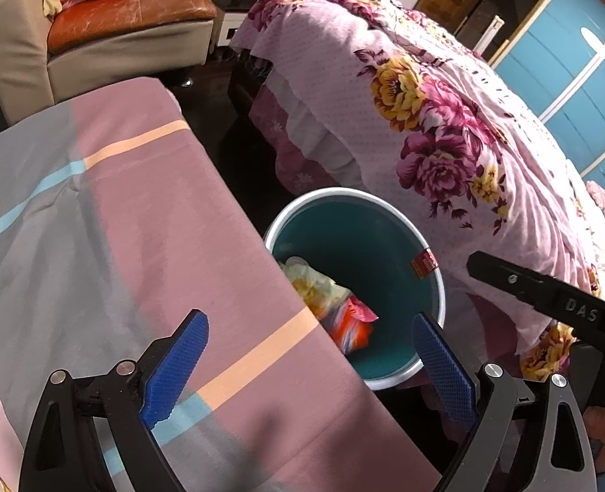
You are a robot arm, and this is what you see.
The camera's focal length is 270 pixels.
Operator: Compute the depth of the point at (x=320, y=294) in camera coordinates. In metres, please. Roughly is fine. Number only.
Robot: 0.35
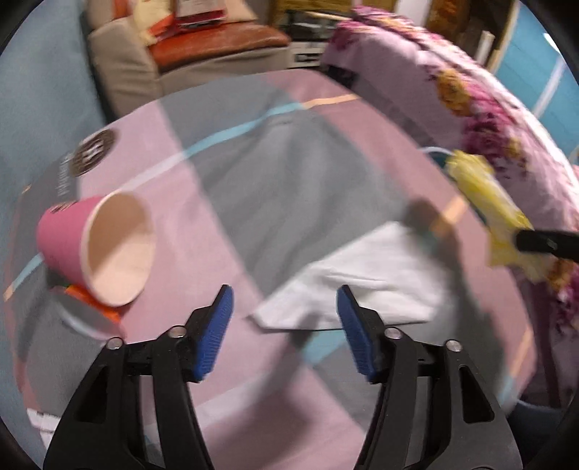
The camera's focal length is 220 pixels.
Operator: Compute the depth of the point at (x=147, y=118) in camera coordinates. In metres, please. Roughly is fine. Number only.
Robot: 0.22
